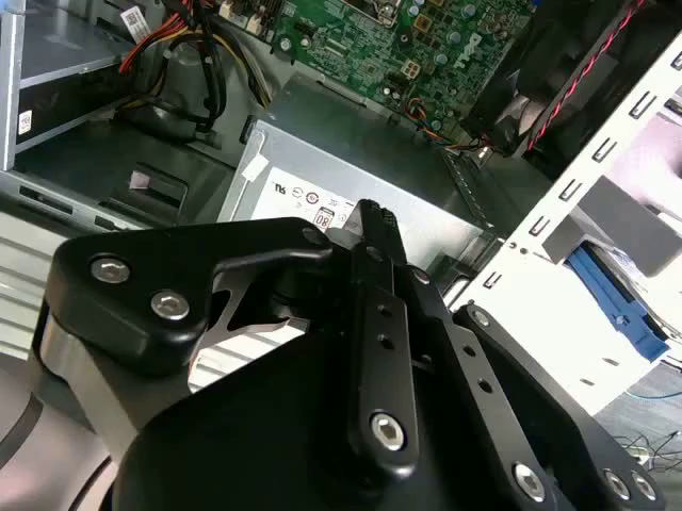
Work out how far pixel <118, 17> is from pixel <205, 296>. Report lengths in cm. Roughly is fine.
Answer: 32 centimetres.
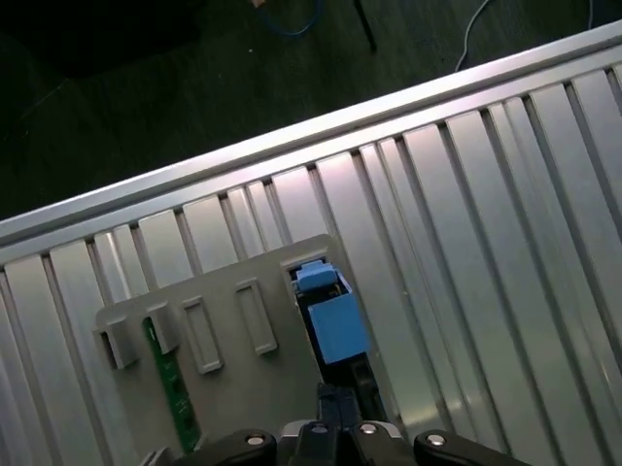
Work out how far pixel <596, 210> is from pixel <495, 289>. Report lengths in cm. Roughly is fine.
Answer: 11 centimetres.
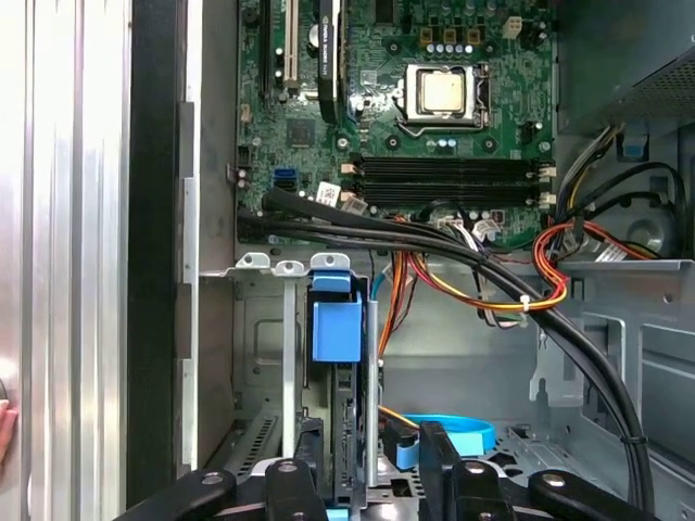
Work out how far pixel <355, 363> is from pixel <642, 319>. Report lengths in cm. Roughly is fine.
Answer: 16 centimetres.
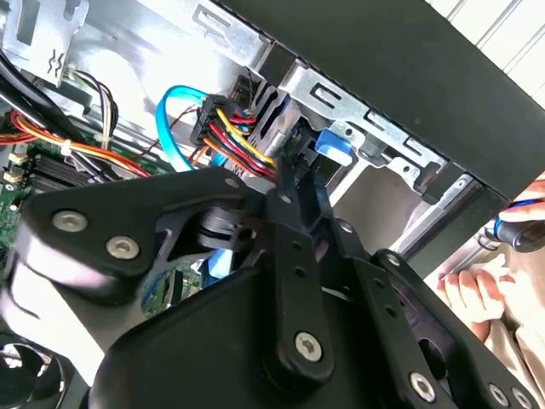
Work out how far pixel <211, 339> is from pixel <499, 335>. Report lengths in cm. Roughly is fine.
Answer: 62 centimetres.
